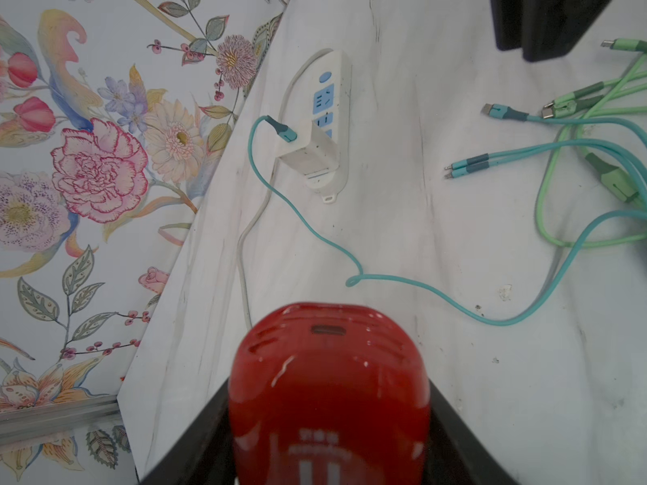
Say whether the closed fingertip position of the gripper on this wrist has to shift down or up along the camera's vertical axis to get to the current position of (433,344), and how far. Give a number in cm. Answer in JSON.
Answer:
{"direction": "down", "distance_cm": 3.8}

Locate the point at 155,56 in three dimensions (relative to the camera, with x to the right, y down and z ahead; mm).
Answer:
(-280, -291, 455)

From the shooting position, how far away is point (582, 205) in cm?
20.3

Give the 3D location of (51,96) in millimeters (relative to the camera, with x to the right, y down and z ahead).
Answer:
(-390, -196, 395)

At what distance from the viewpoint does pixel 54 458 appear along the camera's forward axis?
495mm

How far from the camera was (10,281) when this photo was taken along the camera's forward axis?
0.437 m

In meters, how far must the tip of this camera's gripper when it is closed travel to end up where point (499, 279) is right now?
0.195

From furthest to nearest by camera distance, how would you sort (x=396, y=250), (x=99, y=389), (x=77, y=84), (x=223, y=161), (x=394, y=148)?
(x=99, y=389)
(x=223, y=161)
(x=77, y=84)
(x=394, y=148)
(x=396, y=250)

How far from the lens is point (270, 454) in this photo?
66mm

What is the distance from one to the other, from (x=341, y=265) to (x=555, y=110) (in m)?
0.238

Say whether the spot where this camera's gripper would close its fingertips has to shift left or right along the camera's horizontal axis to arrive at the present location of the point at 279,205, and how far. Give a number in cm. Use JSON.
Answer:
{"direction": "left", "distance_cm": 6.9}

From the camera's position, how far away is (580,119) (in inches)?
8.28

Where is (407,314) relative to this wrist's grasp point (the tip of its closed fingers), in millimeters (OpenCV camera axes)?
(79, 17, 168)

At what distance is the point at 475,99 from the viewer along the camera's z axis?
26.9 cm

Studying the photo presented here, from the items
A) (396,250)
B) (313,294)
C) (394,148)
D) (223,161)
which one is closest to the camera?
(396,250)

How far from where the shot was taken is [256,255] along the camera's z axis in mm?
415

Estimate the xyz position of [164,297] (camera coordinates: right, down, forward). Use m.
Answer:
(-0.318, 0.103, 0.555)

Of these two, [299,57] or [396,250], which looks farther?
[299,57]

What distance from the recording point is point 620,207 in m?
0.190

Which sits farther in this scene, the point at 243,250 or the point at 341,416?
the point at 243,250

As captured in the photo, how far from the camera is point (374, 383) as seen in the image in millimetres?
65

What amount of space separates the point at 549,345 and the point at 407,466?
19.9cm

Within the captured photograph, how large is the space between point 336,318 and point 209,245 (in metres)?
0.477

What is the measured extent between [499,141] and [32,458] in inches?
32.14

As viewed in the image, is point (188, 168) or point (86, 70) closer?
point (86, 70)

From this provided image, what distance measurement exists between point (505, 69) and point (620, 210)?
0.520 ft
